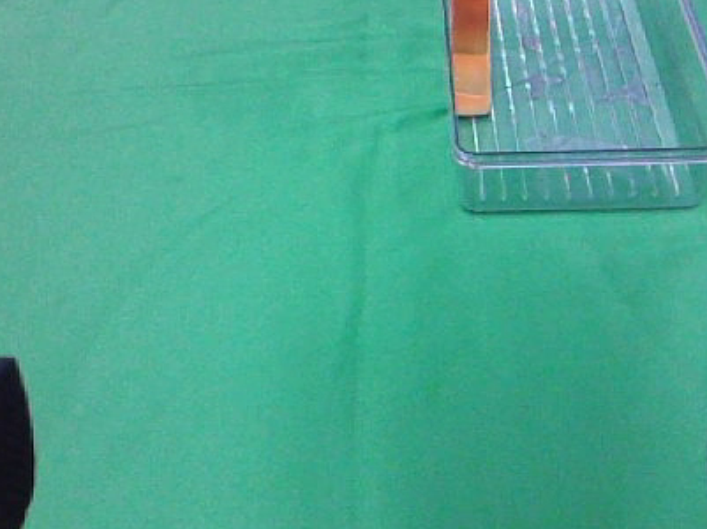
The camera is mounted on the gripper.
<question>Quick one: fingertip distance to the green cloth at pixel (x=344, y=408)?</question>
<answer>about 10.7 inches</answer>
